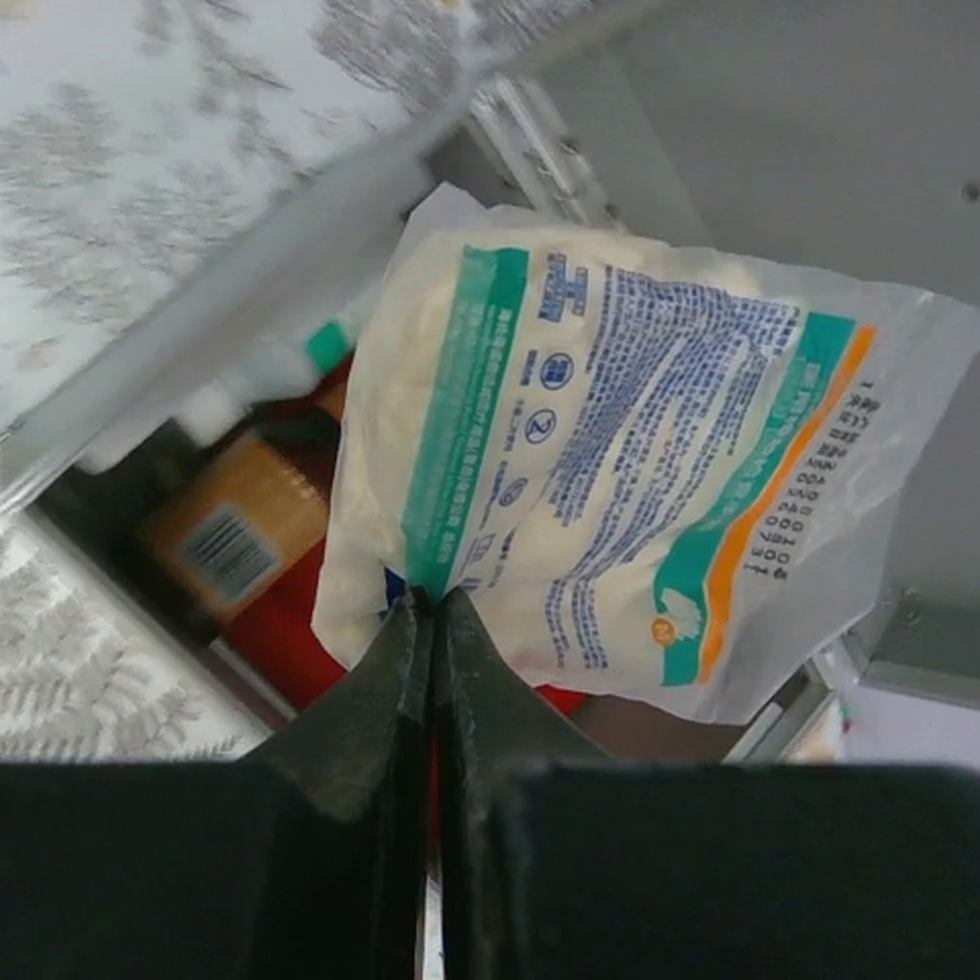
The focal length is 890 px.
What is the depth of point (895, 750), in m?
0.514
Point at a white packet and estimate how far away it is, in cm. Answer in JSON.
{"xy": [644, 409], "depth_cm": 13.1}
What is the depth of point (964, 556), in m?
0.296
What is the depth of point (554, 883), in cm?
3.1
